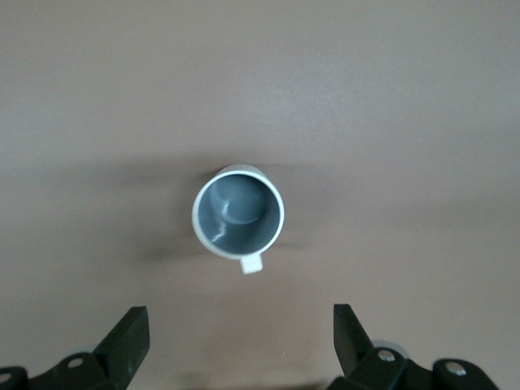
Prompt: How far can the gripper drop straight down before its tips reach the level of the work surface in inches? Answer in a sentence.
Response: I'd estimate 8.9 in.

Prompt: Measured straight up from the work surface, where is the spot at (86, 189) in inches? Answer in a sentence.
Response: Its height is 0.0 in.

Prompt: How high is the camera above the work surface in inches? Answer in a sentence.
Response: The camera is at 14.8 in.

